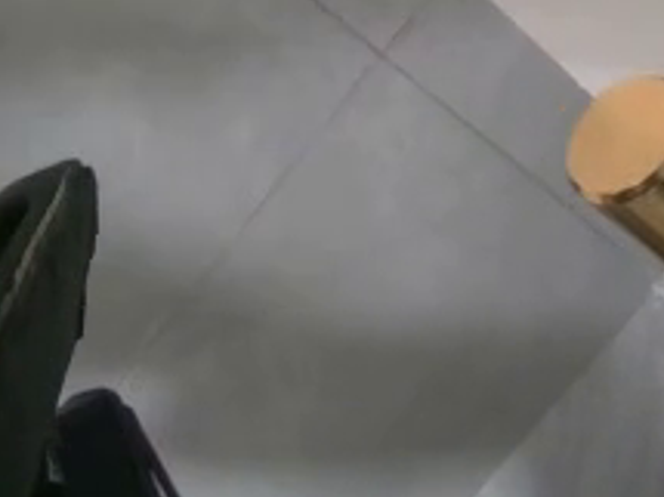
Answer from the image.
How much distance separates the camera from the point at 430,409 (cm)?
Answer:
89.0 cm
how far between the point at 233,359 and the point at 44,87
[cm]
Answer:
27.1 cm
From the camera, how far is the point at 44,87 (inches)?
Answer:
24.2 in
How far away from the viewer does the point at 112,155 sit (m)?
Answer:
0.658 m
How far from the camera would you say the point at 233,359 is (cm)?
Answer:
79.2 cm
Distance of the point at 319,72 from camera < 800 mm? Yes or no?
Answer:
yes
